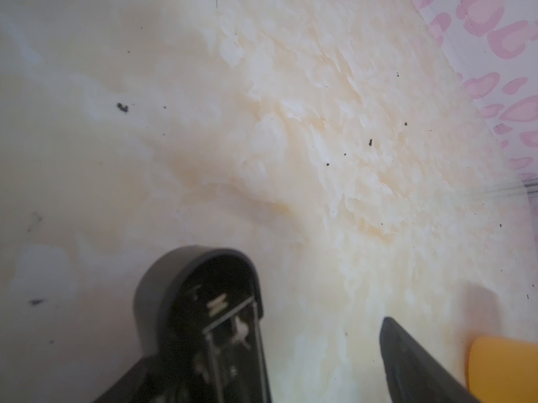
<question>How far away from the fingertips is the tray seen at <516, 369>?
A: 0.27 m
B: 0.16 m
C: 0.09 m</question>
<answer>A</answer>
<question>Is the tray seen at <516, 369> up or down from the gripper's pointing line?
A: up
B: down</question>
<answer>B</answer>
